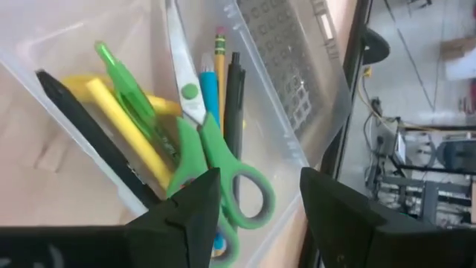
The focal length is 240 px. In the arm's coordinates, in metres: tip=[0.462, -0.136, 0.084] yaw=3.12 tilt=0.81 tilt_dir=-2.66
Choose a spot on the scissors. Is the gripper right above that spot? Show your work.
Scissors: pixel (205, 152)
Going straight down, the gripper lands at: (192, 165)
Error right in the image ~ 0.012 m
Error up in the image ~ 0.007 m
Image right, in the arm's axes = (cos(yaw), sin(yaw)) = (cos(3.12), sin(3.12)) = (-1.000, 0.022)
Image up, in the arm's axes = (-sin(yaw), cos(yaw)) = (-0.022, -1.000)
Move = error right * image right + error up * image up = 0.012 * (-1.000, 0.022) + 0.007 * (-0.022, -1.000) = (-0.012, -0.007) m
Goal = tip + move = (0.462, -0.136) + (-0.012, -0.007) = (0.450, -0.143) m
Length of the move = sqrt((-0.012)**2 + (-0.007)**2) = 0.014 m
Lined up (within 0.02 m)? 0.014 < 0.02, so yes
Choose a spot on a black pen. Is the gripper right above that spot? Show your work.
Black pen: pixel (56, 91)
Going straight down, the gripper lands at: (192, 165)
Error right in the image ~ -0.068 m
Error up in the image ~ 0.041 m
Image right, in the arm's axes = (cos(yaw), sin(yaw)) = (cos(3.12), sin(3.12)) = (-1.000, 0.022)
Image up, in the arm's axes = (-sin(yaw), cos(yaw)) = (-0.022, -1.000)
Move = error right * image right + error up * image up = -0.068 * (-1.000, 0.022) + 0.041 * (-0.022, -1.000) = (0.067, -0.042) m
Goal = tip + move = (0.462, -0.136) + (0.067, -0.042) = (0.529, -0.178) m
Length of the move = sqrt(0.067**2 + (-0.042)**2) = 0.079 m
Lined up (within 0.02 m)? 0.079 >= 0.02, so no
